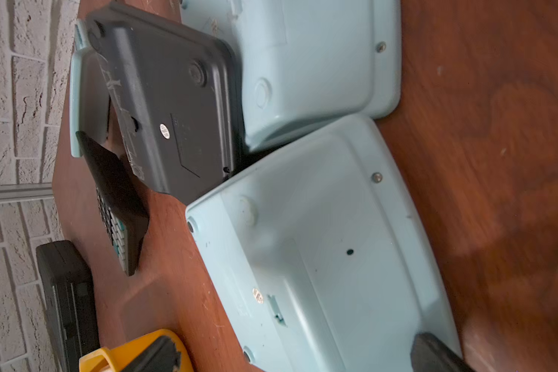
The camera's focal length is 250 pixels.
Estimate the distance from the fingertips to the black plastic case @ [170, 69]. Give it in meters.
Answer:
0.139
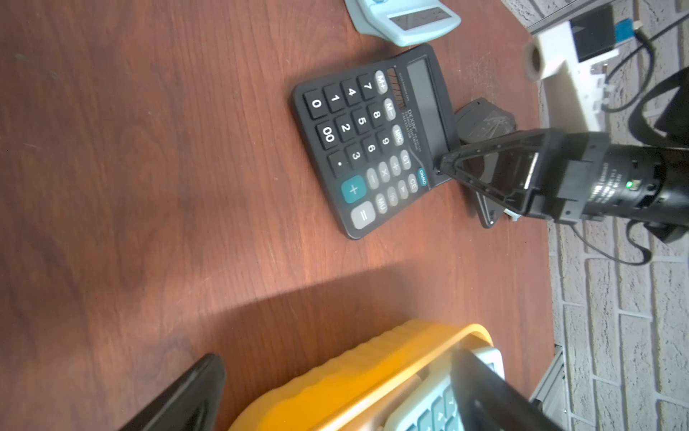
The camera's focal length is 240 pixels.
Estimate the distance from the fingertips to the black calculator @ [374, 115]. Give it in meters.
Answer:
0.173
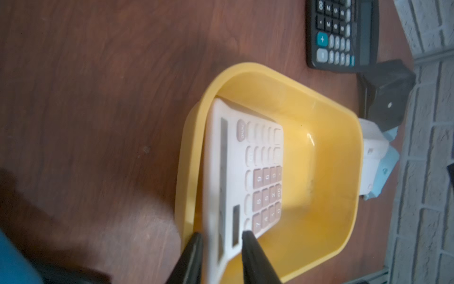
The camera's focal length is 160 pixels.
Estimate the distance from the fingertips to the white calculator @ [243, 138]. Give it in meters.
Answer:
0.062
